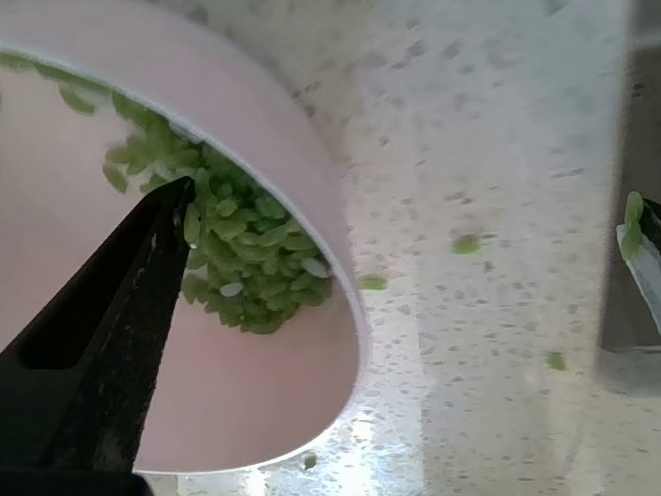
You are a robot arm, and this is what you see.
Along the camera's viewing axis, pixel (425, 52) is 11.5 centimetres out.
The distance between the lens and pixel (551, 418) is 19.6 centimetres.
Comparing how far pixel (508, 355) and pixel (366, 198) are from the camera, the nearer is pixel (366, 198).
